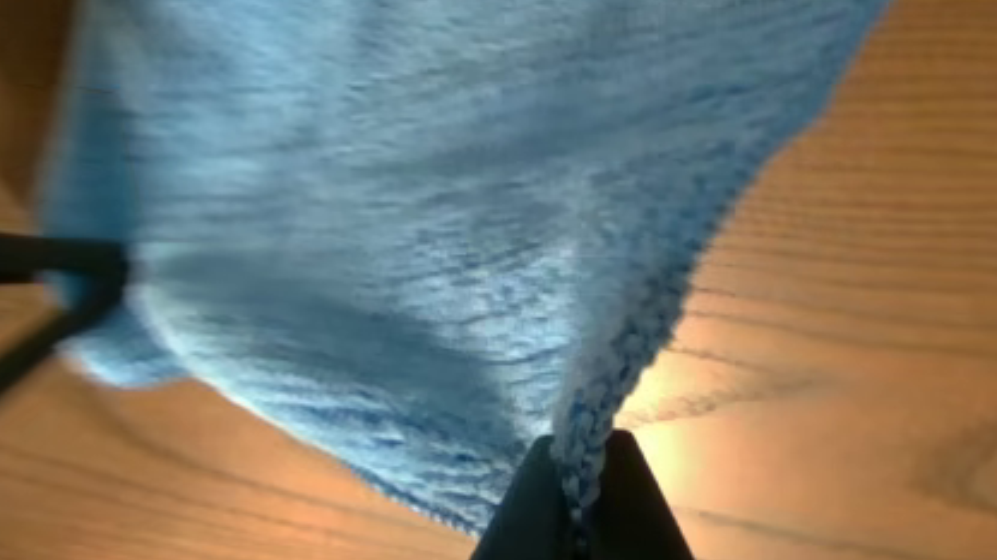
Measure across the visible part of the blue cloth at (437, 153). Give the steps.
Physical size ≈ 24.0 cm
Opposite edges: (58, 153), (772, 153)
Size in the image = 772 - 58 = 714 px
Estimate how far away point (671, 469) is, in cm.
27.4
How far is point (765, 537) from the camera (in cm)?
27.5
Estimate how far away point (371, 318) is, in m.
0.249
